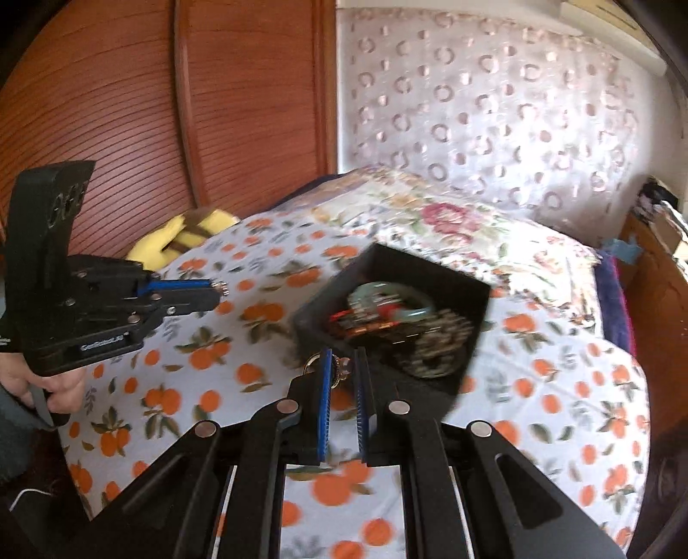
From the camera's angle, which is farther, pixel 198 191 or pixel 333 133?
pixel 333 133

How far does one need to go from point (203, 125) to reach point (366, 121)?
1615 millimetres

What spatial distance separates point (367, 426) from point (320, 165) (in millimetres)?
1398

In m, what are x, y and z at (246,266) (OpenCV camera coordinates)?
(-0.126, -0.031, 0.332)

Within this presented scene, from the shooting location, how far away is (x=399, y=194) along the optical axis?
1.17 m

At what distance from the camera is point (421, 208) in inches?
42.72

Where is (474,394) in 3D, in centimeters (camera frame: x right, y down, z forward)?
(11.0, 8.7, 19.1)

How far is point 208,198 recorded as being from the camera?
2.673 feet

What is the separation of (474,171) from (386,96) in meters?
0.91

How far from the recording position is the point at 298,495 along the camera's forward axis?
0.14 meters

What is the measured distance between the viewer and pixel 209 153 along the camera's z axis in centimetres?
73.7

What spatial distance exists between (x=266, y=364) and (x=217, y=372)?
0.05 m

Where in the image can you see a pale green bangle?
(379, 297)

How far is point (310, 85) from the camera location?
3.145ft

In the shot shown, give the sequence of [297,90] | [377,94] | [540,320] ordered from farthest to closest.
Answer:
[377,94], [297,90], [540,320]

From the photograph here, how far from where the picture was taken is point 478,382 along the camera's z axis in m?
0.20

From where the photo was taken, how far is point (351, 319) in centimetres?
23.3

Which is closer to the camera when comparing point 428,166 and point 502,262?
point 502,262
